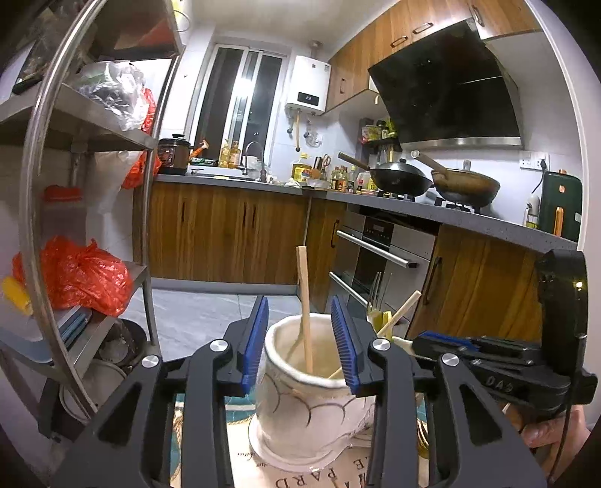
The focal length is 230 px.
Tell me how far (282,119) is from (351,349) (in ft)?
7.062

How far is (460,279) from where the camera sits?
495 millimetres

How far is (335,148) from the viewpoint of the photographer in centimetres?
182.6

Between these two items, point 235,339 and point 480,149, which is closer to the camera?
point 235,339

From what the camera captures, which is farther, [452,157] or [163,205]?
[163,205]

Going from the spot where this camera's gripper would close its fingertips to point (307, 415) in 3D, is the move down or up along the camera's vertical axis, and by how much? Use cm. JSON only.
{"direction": "down", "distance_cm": 7.3}

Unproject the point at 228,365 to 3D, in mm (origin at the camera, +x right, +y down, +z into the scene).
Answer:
(-24, 42, 72)

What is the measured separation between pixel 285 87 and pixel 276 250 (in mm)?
1539

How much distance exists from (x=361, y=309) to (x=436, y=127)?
1072 mm

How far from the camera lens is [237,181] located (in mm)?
1369

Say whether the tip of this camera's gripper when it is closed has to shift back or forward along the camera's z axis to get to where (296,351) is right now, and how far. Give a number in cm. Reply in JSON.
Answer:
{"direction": "forward", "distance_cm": 4.3}

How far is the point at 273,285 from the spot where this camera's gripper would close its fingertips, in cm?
154.5

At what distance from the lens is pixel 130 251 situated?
1231 mm

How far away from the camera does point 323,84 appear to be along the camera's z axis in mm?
1715

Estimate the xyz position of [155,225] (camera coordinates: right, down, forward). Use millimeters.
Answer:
(-916, -138, 1286)

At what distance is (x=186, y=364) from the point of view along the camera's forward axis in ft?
0.233

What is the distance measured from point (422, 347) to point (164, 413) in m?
0.191

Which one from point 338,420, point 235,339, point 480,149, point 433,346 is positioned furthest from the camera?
point 480,149

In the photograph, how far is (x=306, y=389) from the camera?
11.9cm

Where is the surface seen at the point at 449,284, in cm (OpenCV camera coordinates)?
(41.5, 10.4, 52.8)

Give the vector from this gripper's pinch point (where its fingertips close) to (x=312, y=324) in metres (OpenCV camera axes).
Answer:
(0.012, 0.029, 0.050)

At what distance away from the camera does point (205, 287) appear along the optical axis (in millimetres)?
1492

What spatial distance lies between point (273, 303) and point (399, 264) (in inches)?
41.44

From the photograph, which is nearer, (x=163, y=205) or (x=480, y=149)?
(x=480, y=149)

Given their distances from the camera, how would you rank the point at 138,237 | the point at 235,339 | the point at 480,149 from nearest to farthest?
1. the point at 235,339
2. the point at 480,149
3. the point at 138,237

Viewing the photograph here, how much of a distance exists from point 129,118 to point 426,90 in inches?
52.18

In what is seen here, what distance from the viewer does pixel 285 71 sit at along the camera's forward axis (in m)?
1.858
